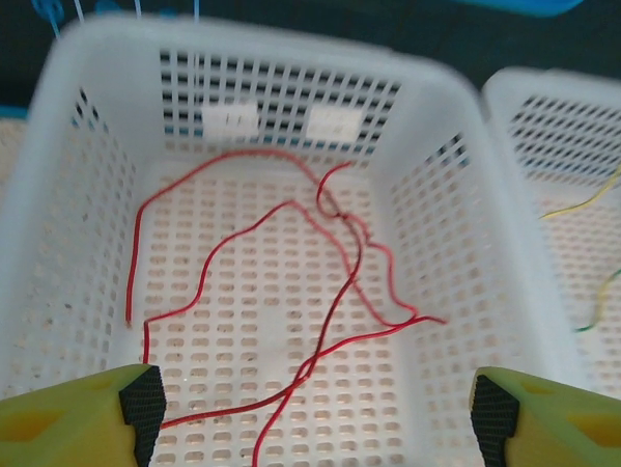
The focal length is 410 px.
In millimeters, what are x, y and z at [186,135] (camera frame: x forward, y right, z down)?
(298, -92, -72)

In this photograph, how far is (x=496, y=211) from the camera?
9.47 inches

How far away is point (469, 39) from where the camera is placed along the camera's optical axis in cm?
29.8

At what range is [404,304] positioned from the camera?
0.294m

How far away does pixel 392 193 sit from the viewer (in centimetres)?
33.2

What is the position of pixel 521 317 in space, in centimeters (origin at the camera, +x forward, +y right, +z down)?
(21.5, 11.3, 4.5)

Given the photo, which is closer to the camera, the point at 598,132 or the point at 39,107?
the point at 39,107

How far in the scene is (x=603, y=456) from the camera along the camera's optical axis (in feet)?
0.184

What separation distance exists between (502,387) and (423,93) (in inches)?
9.83

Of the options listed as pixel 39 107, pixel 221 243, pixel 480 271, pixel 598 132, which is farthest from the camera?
pixel 598 132

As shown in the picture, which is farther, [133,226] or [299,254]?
[299,254]

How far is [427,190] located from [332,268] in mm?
91

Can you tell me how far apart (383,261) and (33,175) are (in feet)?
0.765

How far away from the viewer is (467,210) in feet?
0.855

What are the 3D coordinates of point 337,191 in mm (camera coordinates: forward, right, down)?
(338, 22, -35)

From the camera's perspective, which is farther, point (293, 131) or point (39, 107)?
point (293, 131)

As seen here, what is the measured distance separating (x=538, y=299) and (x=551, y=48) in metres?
0.209

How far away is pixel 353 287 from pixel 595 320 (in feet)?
0.717

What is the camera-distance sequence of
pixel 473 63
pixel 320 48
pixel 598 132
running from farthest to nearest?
pixel 598 132 → pixel 473 63 → pixel 320 48

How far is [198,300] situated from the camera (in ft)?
0.895

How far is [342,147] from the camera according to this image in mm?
327

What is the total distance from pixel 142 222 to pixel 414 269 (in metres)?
0.199

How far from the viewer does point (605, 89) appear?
32.3 cm
